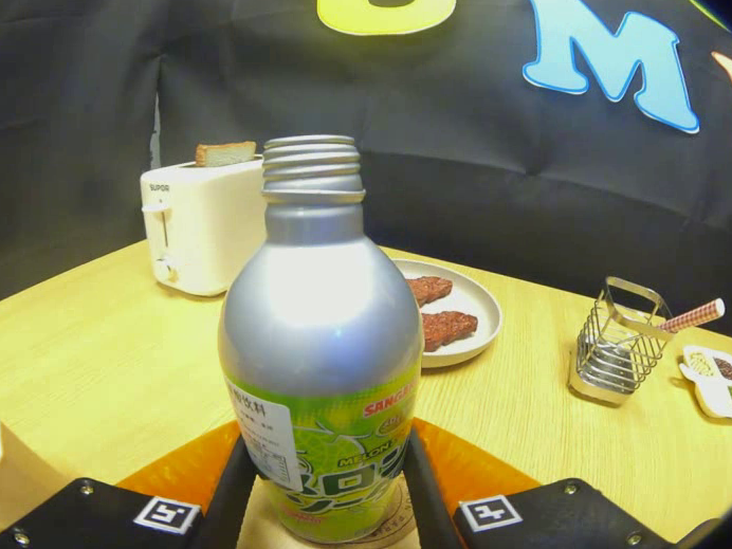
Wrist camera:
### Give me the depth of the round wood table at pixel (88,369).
0.252 metres

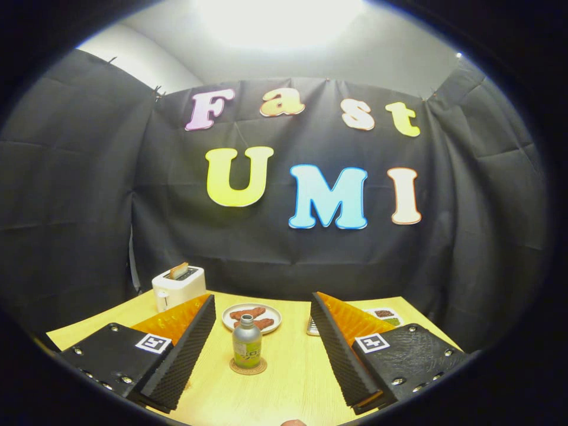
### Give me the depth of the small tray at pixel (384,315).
0.518 metres

